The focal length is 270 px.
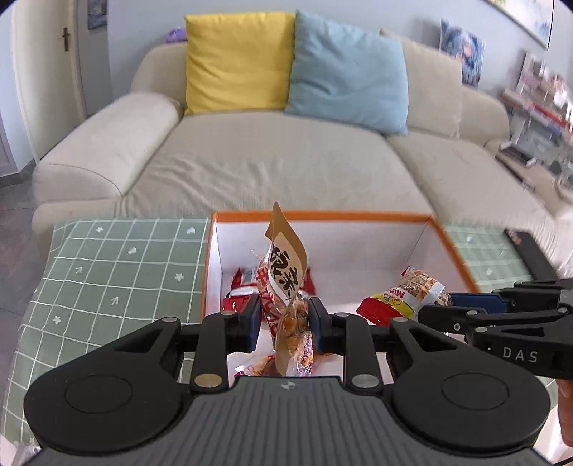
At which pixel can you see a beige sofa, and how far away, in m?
[287,157], 0.622 m

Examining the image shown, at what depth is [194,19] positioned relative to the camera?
66.1 cm

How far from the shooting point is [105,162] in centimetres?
50.7

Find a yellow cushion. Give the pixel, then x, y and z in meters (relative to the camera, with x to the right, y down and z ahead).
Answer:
(236, 61), at (-0.178, -0.617, 0.764)

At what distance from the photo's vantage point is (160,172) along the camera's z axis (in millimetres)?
552

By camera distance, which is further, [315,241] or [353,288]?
[353,288]

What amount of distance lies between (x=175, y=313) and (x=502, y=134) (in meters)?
1.714

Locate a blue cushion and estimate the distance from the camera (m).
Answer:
[347,72], 0.761 m

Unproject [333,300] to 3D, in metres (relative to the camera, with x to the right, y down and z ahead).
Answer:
(0.062, 0.083, 0.358)

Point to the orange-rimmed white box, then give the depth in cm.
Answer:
(322, 215), 31.6 cm

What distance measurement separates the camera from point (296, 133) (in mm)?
731

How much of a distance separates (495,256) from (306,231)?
0.459 meters

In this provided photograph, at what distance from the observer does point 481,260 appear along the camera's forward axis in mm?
449

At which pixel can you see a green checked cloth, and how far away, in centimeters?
(107, 272), 34.7 centimeters

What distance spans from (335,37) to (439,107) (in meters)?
0.523

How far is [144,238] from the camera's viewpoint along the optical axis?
40.8 cm

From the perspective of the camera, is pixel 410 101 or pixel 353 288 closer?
pixel 353 288

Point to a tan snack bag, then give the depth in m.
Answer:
[288, 272], 0.146 m

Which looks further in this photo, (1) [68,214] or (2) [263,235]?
(1) [68,214]

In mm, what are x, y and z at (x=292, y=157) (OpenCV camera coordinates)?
(11, -198, 625)

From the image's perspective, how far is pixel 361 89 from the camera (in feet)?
2.572

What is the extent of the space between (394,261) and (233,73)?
806 millimetres

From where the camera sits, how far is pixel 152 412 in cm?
4.5
